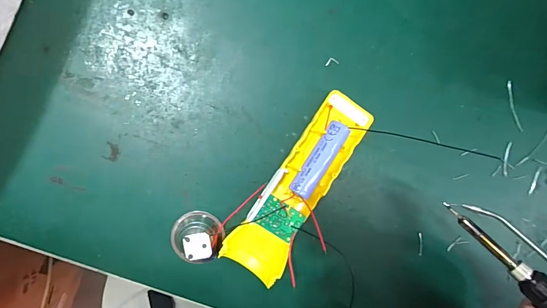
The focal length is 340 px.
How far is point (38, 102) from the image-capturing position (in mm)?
271

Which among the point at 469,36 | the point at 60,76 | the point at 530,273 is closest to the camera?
the point at 530,273

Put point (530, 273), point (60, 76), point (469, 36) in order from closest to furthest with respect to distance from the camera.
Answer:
point (530, 273) < point (60, 76) < point (469, 36)

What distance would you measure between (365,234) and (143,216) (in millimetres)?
194

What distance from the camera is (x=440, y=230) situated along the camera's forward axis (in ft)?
1.04

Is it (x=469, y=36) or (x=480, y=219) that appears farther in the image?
(x=469, y=36)

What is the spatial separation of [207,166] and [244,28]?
0.12m

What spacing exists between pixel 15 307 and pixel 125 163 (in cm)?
44.9

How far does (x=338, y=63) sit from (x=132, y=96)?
17.4cm

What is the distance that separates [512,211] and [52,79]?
41.5 cm

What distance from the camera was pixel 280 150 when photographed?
297 millimetres

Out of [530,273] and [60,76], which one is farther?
[60,76]

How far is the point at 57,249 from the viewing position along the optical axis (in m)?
0.28

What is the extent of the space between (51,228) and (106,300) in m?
0.17

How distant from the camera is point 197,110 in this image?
287 millimetres

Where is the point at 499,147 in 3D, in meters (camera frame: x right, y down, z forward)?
(0.206, -0.006, 0.319)

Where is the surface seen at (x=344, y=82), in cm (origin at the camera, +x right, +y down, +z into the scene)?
(6.1, -6.2, 29.8)

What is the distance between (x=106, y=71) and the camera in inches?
10.82

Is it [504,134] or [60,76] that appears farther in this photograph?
[504,134]

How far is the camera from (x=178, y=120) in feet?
0.94

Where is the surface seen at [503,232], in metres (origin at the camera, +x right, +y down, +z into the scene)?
(0.161, 0.055, 0.244)

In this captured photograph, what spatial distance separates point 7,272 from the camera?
506 mm

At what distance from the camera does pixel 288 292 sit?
0.30 m
